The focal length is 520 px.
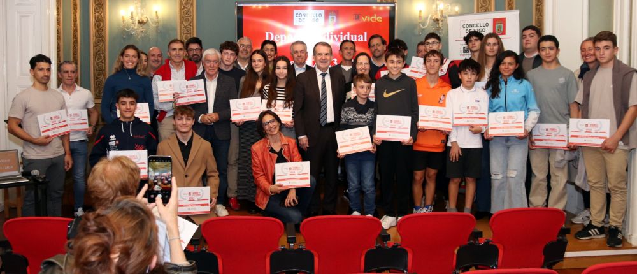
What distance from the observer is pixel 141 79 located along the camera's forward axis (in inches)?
214

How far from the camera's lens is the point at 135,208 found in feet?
5.08

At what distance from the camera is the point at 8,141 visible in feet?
19.4

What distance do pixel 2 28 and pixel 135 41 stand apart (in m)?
2.55

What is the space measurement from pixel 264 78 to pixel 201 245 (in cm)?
226

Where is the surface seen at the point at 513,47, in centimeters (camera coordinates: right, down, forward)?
(244, -112, 657)

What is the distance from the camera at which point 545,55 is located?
490 cm

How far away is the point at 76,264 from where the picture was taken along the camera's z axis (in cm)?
140

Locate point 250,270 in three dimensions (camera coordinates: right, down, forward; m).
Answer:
(-0.40, 0.78, 3.07)

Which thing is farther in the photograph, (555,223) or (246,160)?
(246,160)

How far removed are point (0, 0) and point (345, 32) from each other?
15.1 feet

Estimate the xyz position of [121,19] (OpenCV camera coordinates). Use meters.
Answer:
(-3.06, -1.83, 8.13)

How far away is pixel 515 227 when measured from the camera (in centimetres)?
313

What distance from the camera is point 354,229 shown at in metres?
2.98

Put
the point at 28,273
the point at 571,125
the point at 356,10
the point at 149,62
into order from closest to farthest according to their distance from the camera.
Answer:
the point at 28,273 → the point at 571,125 → the point at 149,62 → the point at 356,10

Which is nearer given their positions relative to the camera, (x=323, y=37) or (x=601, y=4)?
(x=601, y=4)

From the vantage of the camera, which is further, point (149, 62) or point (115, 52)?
point (115, 52)

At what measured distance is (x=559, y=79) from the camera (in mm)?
4883

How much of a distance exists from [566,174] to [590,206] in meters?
0.47

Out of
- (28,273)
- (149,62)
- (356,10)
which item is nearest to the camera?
(28,273)

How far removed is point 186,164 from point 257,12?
3.95m

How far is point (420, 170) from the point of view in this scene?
197 inches

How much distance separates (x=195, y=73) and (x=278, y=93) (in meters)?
1.21
